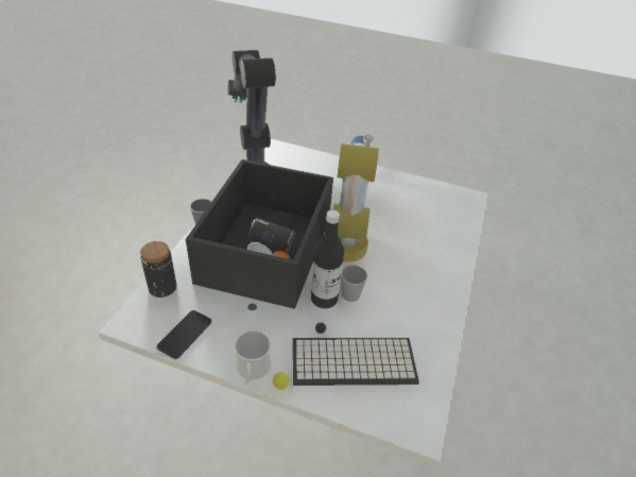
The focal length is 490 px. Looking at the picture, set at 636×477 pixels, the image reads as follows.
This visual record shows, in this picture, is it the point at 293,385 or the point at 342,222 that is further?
the point at 342,222

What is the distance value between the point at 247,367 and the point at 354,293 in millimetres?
369

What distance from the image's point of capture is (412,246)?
154.8 cm

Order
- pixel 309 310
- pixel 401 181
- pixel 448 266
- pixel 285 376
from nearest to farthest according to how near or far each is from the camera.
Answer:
pixel 285 376, pixel 309 310, pixel 448 266, pixel 401 181

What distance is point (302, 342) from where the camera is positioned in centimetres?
123.0

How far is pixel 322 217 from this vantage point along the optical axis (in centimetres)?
145.6

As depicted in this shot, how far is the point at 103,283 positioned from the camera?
2.38 metres

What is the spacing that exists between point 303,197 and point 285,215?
9.6 centimetres

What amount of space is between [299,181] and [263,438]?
39.36 inches

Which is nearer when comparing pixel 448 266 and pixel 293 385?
pixel 293 385

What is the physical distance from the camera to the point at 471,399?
2033mm

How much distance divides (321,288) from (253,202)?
1.604ft

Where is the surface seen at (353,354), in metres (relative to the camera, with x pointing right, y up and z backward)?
(0.087, -0.286, -1.213)

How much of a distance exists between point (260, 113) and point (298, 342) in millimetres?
747

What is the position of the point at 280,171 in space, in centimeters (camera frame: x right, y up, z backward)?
(-11.6, 20.9, -153.1)

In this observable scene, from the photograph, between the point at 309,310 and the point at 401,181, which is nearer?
the point at 309,310

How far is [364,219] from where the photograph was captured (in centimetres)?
140.6

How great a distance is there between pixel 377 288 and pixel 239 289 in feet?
1.28

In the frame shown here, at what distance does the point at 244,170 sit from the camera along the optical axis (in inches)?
61.58

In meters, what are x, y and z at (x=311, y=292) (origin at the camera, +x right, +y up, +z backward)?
(-0.017, -0.148, -1.340)

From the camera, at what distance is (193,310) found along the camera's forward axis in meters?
1.29

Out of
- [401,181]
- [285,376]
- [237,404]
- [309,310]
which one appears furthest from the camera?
[237,404]

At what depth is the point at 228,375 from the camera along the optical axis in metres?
1.17
